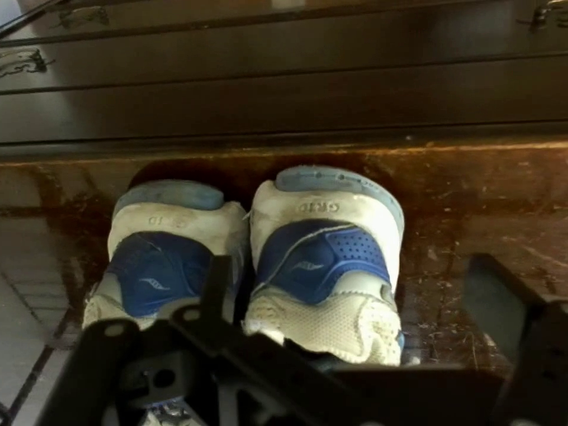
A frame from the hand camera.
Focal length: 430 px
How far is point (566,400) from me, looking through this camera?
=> ~0.077 metres
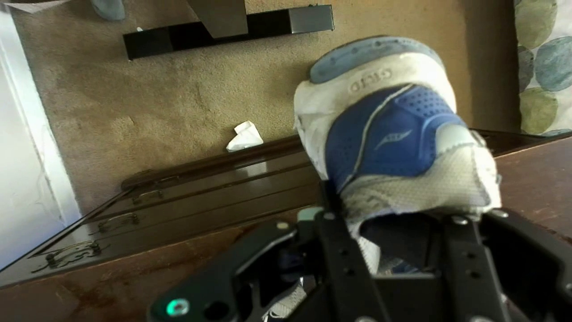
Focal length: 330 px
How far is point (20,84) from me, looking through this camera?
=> ~1.033 metres
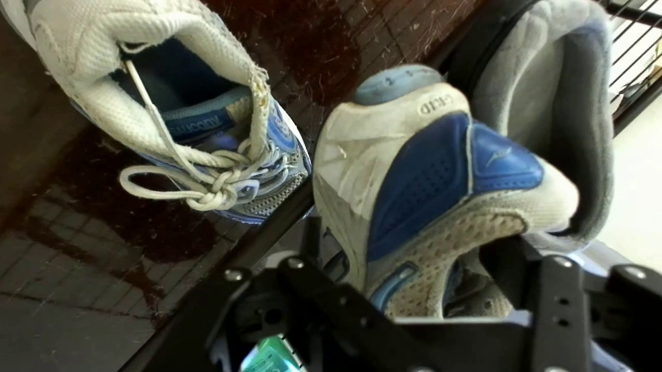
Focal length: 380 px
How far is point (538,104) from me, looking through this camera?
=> ~0.227 metres
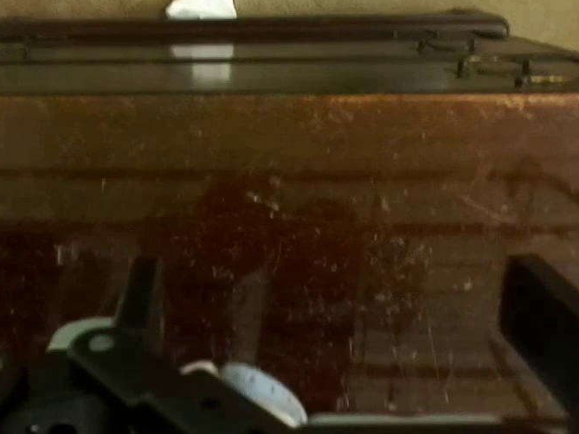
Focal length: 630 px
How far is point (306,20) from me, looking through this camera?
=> ~1.121 metres
